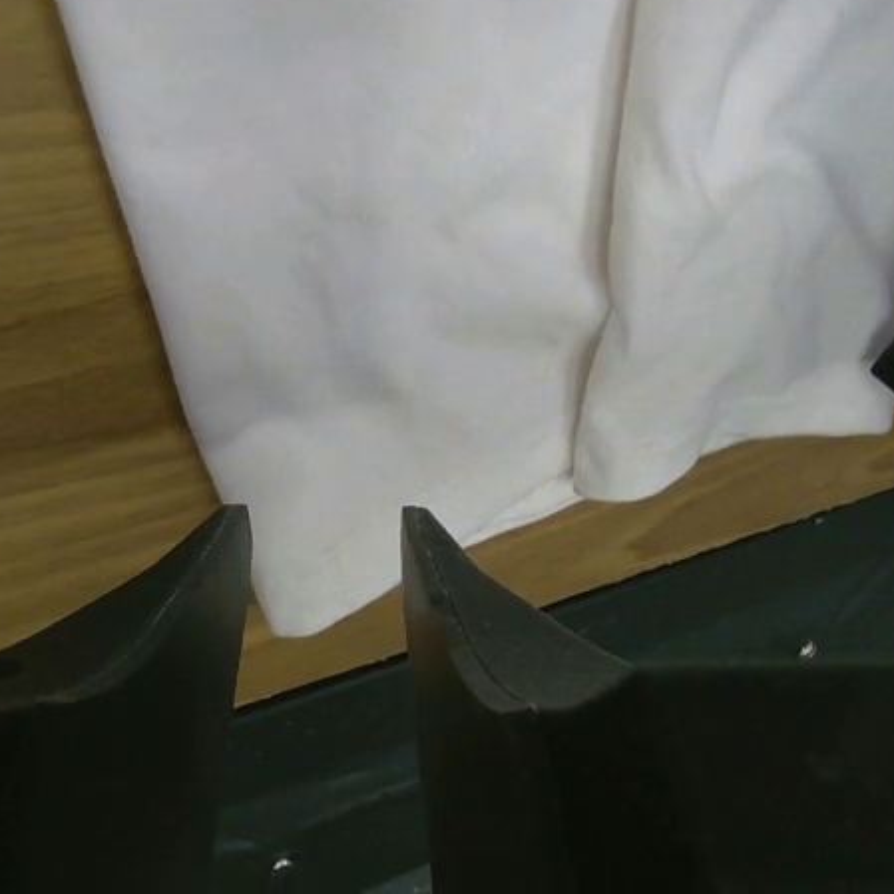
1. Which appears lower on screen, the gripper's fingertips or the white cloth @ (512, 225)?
the gripper's fingertips
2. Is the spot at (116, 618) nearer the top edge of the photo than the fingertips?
no
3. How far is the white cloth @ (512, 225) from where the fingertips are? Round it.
3 in
